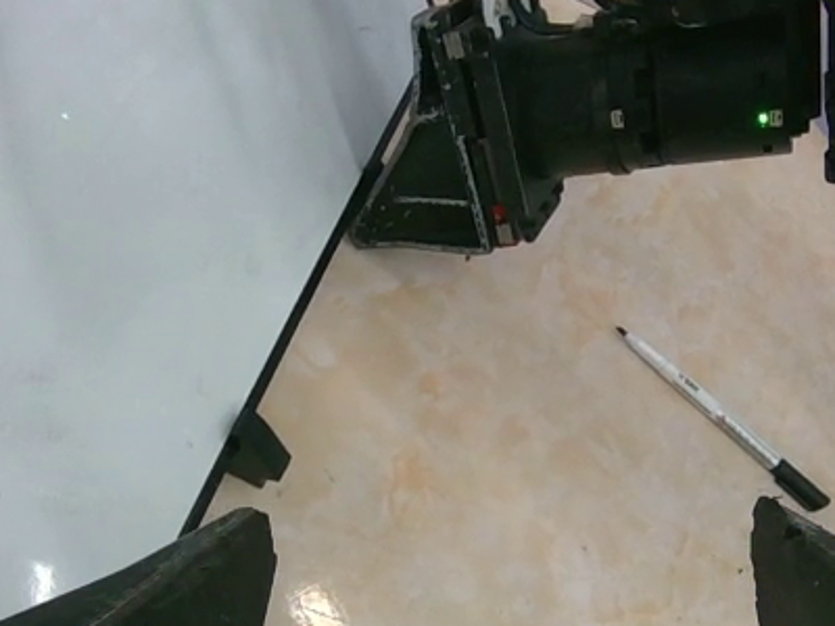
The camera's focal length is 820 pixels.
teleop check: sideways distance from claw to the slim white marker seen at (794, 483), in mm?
175 mm right
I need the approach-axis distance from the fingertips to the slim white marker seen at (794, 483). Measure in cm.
Roughly 21.0 cm
